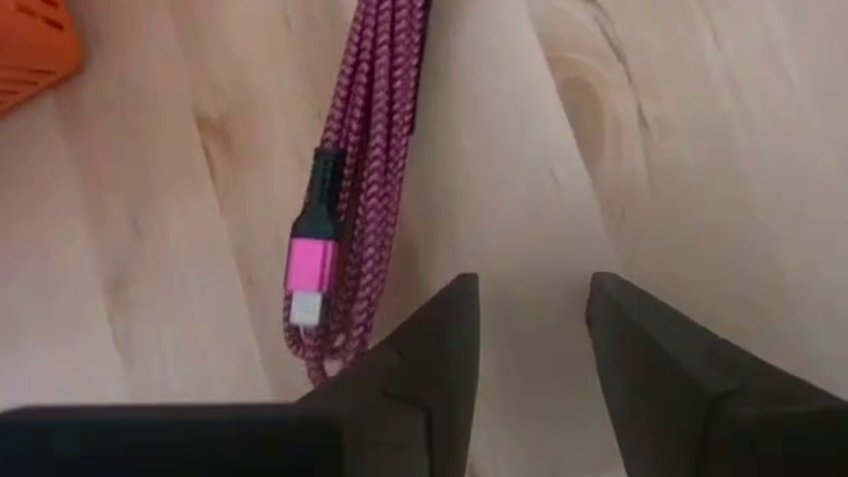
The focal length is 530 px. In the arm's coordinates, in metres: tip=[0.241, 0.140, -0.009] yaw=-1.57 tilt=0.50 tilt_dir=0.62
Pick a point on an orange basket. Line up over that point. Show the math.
Orange basket: pixel (28, 43)
Where the gripper would land: (545, 291)
Error right in the picture ~ -0.128 m
Error up in the picture ~ 0.059 m
Picture right, in the arm's axes = (cos(yaw), sin(yaw)) = (cos(-1.57), sin(-1.57)) = (0.001, -1.000)
Picture up, in the arm's axes = (-sin(yaw), cos(yaw)) = (1.000, 0.001)
Move = error right * picture right + error up * picture up = -0.128 * (0.001, -1.000) + 0.059 * (1.000, 0.001) = (0.059, 0.128) m
Target = tip + move = (0.241, 0.140) + (0.059, 0.128) = (0.300, 0.268) m
Length of the move = sqrt(0.059**2 + 0.128**2) = 0.141 m
Lined up before moving (within 0.02 m)? 0.141 >= 0.02, so no
